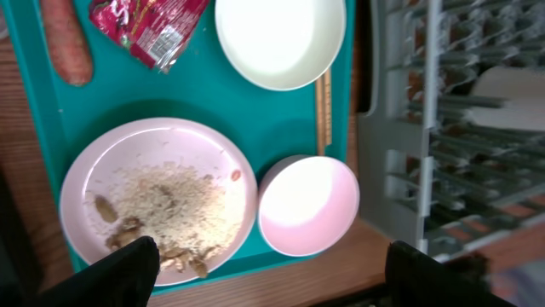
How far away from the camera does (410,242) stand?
30.2 cm

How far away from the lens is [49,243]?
0.891 feet

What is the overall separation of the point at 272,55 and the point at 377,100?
0.124 metres

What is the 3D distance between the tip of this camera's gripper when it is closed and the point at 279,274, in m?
0.308

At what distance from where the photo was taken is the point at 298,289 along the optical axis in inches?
15.45

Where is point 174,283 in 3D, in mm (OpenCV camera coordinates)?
(-110, 143, 304)

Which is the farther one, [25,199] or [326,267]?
[326,267]

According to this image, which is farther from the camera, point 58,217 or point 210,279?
point 210,279

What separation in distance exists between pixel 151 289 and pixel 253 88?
23.1cm

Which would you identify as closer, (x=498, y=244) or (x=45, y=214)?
(x=45, y=214)

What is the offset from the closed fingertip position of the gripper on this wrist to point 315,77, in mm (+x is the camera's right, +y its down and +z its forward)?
(40, -105, 162)

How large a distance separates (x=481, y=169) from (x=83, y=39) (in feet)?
1.685

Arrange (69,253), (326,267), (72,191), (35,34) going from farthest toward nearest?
1. (326,267)
2. (69,253)
3. (72,191)
4. (35,34)

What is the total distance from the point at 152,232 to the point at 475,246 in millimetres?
365

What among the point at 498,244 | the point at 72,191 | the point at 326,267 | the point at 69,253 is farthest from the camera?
the point at 498,244

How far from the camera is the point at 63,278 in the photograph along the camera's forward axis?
0.931 feet

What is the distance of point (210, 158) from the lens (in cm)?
29.3

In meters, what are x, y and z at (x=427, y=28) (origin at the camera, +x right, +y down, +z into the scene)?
(0.128, -0.105, 0.228)

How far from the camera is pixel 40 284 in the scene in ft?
0.912

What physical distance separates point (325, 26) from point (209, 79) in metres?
0.123

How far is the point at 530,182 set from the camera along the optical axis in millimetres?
420

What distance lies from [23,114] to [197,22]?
0.173 meters

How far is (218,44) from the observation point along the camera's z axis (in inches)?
10.60

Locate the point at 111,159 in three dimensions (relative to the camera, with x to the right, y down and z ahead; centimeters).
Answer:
(-15.3, 0.5, 25.9)

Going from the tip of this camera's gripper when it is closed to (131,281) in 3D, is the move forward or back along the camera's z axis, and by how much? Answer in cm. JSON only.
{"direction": "back", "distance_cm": 1.7}

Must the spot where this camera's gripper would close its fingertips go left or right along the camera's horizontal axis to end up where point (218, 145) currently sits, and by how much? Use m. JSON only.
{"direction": "left", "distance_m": 0.056}

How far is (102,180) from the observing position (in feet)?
0.865
